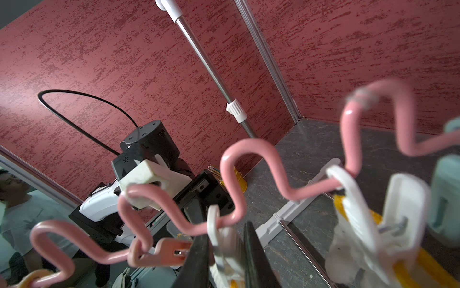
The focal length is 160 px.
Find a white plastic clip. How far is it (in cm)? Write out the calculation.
Location: (235, 110)
Opposite edges: (230, 103), (242, 121)
Apparent size = √((242 − 230)² + (121 − 103)²) = 22 px
Real size ≈ 5.0 cm
Distance = focal length × real size / apparent size = 160 × 5.0 / 22 = 36.4 cm
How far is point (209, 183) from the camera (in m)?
0.215
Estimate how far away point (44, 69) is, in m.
0.541
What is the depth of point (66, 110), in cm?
58.3
